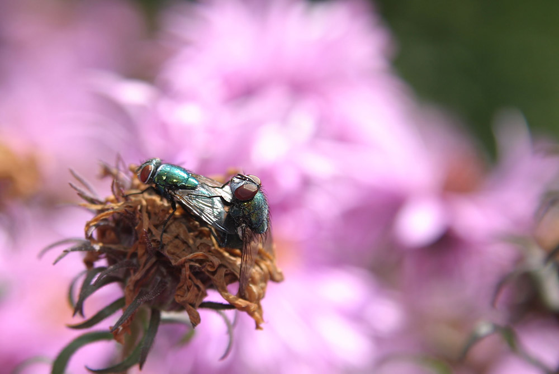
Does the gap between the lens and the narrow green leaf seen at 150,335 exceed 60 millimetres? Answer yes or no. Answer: yes
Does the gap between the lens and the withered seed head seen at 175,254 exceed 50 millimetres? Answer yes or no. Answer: yes
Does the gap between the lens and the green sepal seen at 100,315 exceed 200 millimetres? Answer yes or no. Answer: no
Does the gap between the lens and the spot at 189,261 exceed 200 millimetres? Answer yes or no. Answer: no
